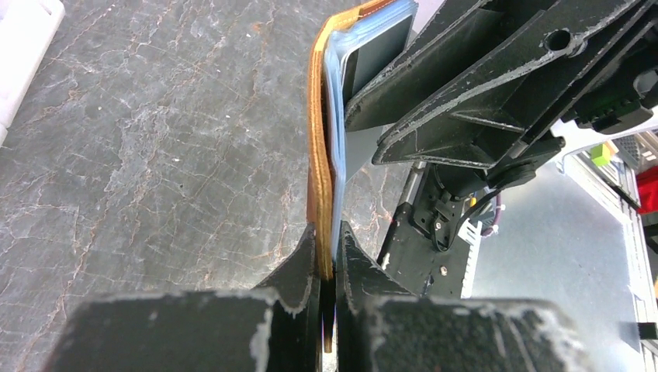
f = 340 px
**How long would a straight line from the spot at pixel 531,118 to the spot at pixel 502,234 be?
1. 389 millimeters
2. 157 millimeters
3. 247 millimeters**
1.

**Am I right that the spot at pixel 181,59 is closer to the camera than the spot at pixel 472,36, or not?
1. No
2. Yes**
1.

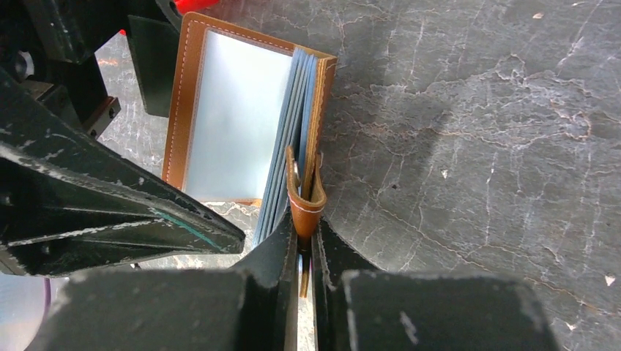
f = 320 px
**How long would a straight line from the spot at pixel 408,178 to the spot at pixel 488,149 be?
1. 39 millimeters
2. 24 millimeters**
1.

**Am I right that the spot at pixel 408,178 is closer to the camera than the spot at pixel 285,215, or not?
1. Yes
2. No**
2.

